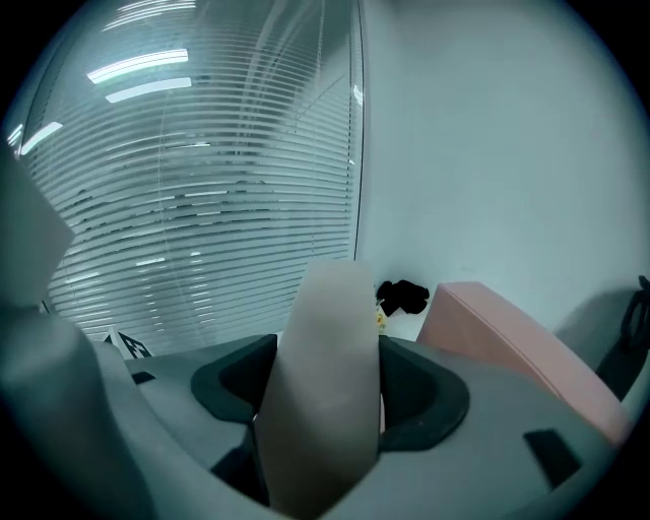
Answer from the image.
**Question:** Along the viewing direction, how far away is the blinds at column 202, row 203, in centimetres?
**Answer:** 28.5 centimetres

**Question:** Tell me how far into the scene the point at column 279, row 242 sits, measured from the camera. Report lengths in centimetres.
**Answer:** 42.3 centimetres

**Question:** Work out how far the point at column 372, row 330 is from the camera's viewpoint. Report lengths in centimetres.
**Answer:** 9.1 centimetres

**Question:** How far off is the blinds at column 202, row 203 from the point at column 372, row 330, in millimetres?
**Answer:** 406 millimetres

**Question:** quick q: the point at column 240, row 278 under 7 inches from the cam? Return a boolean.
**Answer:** false

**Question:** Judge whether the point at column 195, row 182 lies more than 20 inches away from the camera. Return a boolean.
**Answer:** false

